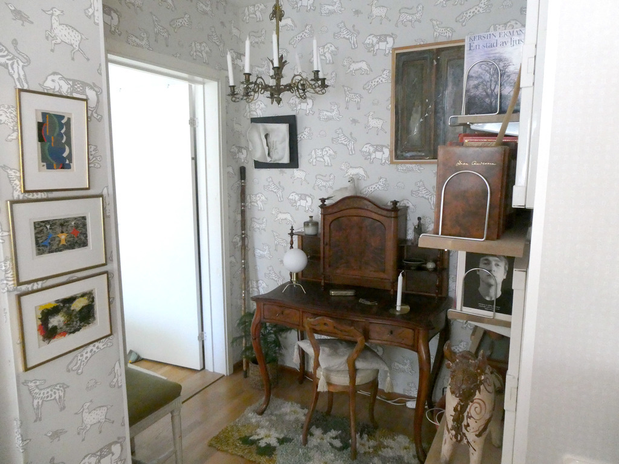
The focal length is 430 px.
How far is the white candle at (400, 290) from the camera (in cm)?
224.3
